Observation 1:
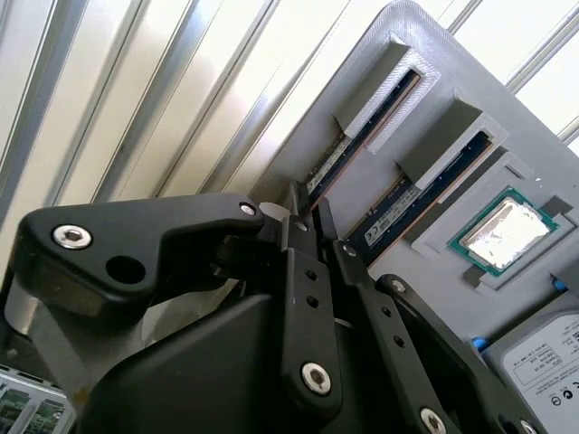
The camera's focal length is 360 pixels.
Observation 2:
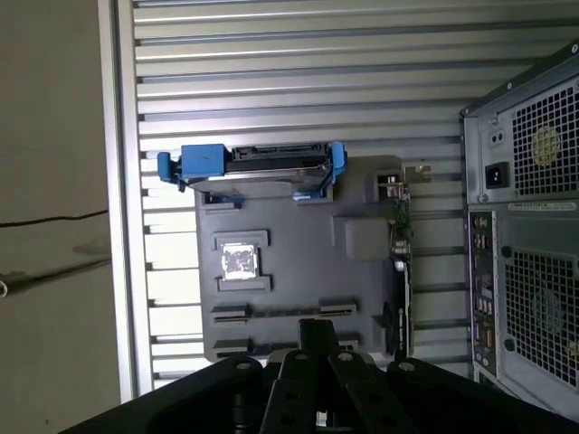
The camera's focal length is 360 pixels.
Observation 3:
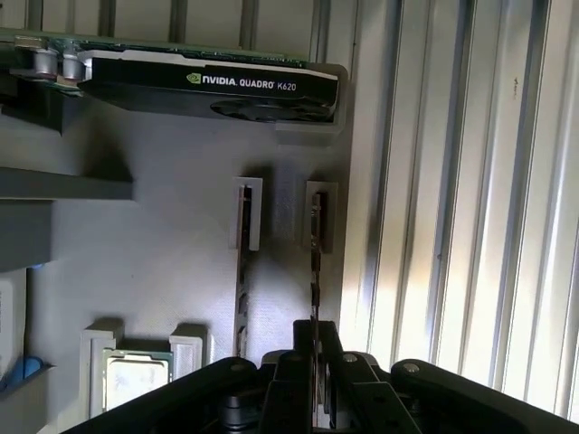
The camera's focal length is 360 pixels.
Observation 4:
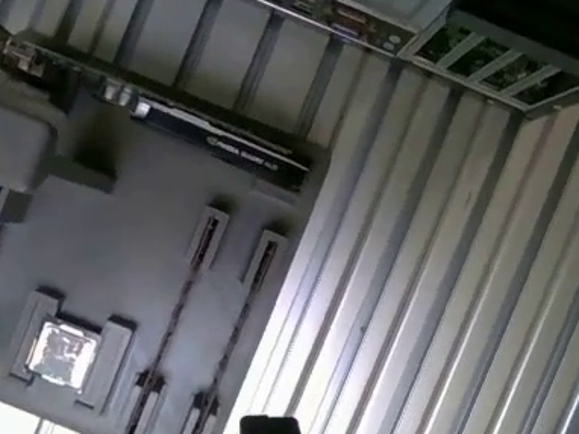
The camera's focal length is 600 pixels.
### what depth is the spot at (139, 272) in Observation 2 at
Roughly 37.9 cm.

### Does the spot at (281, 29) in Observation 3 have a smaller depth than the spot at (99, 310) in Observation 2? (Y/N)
Y.

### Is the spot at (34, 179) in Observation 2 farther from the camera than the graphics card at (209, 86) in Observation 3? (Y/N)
Y.

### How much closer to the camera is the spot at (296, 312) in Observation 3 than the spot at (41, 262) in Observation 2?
99.4 cm.

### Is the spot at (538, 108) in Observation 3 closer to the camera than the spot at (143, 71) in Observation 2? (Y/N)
Y.

